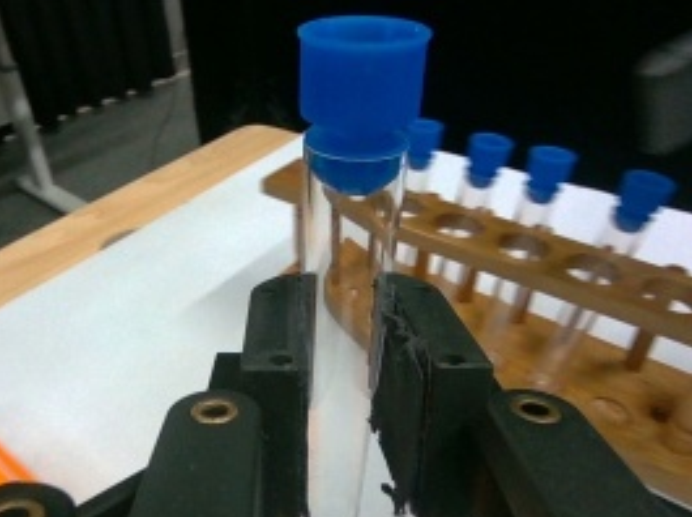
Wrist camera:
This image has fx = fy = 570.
In a list sorted by decreasing x-coordinate, would an object exactly at the image centre come after or before the blue cap @ x=646, y=189?
after
To set a sponge in the same half of the image as the blue cap @ x=646, y=189, should the robot put it in the left or right half?
right
